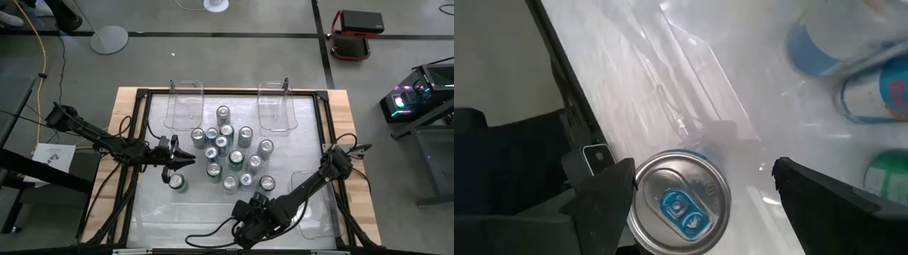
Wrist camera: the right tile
The approach depth from the fingertips to the blue can located at [680, 202] is about 1.3 centimeters.
Relative to where the jaws point in the wrist view, the blue can located at [680, 202] is 3.1 centimeters down.
Lining my fingers up with the blue can located at [680, 202] takes a sideways move of 1.3 centimeters left.
